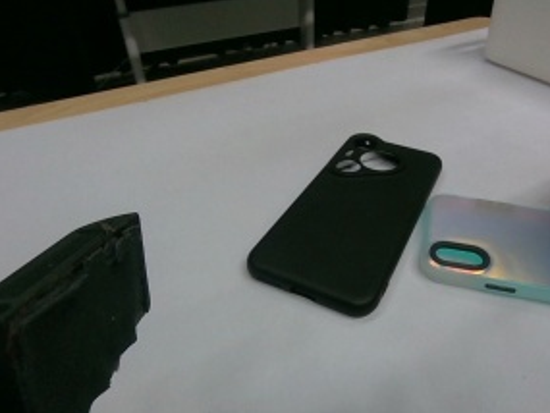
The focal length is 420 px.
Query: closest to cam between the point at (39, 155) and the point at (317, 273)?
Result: the point at (317, 273)
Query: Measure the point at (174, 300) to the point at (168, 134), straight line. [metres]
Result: 0.186 m
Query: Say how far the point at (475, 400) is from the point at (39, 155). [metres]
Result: 0.351 m
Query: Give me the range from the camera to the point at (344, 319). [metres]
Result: 0.210 m
